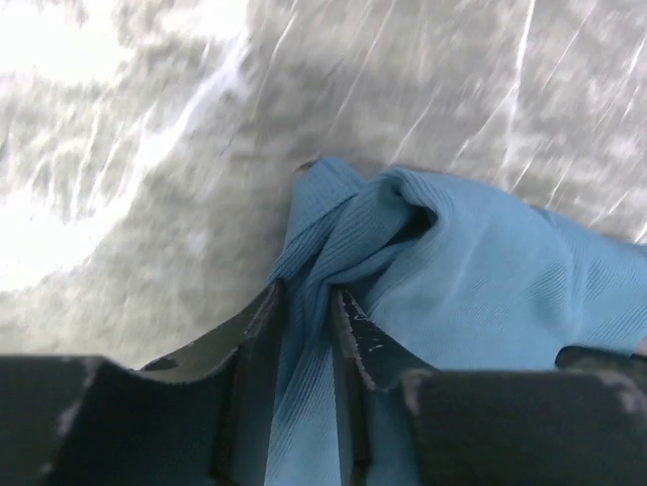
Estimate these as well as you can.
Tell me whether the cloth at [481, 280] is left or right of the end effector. right
